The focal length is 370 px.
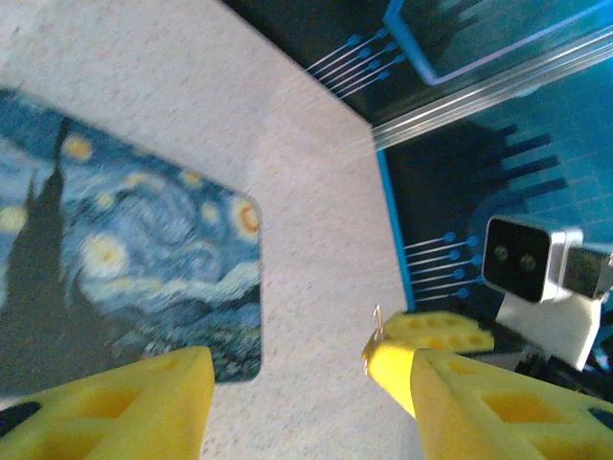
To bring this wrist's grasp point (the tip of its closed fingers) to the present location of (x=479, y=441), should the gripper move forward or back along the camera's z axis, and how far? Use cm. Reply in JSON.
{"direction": "back", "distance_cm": 3.5}

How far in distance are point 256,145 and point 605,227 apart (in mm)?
575

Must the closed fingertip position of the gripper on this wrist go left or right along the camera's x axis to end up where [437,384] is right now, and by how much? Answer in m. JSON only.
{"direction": "right", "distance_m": 0.026}

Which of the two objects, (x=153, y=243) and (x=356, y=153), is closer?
(x=153, y=243)

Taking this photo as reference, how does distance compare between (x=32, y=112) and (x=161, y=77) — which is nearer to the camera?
(x=32, y=112)

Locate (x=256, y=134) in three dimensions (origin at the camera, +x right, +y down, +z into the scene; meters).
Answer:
(-0.059, -0.112, 0.441)

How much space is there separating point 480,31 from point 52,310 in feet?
2.212

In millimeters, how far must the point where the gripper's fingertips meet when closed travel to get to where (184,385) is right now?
32

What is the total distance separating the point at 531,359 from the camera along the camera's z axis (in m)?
0.180

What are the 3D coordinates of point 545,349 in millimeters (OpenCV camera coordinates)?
(132, 66, 203)

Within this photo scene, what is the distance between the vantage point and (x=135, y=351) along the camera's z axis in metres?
0.180

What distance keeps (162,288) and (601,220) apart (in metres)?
0.690

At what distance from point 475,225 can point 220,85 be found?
53.8 cm

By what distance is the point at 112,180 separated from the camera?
192mm

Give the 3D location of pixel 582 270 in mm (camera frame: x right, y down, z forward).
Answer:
(137, 20, 182)

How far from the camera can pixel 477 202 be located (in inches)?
28.21

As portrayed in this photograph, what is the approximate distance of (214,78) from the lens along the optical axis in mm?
405

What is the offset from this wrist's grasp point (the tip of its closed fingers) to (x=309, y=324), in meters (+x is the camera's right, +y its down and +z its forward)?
(0.003, 0.075, 0.338)

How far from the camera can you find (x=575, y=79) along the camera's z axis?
651 millimetres

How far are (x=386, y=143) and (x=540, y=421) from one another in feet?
2.660

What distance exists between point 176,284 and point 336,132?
489 mm

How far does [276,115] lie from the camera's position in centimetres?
49.0

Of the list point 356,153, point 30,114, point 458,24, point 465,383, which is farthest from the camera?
point 356,153

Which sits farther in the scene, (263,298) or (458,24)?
(458,24)

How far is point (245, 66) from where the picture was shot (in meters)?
0.460

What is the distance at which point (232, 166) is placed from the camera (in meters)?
0.390

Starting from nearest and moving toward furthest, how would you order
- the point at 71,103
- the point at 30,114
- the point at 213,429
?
1. the point at 30,114
2. the point at 71,103
3. the point at 213,429
